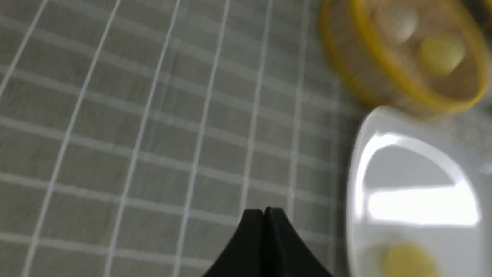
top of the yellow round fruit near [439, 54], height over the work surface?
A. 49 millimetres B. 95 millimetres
A. 49 millimetres
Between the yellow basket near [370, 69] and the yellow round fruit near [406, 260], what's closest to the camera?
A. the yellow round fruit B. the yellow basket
A. the yellow round fruit
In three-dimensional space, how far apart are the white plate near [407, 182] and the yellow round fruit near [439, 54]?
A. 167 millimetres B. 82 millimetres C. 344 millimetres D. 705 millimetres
A. 167 millimetres
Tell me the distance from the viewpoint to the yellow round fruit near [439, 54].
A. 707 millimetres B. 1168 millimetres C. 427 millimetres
C. 427 millimetres
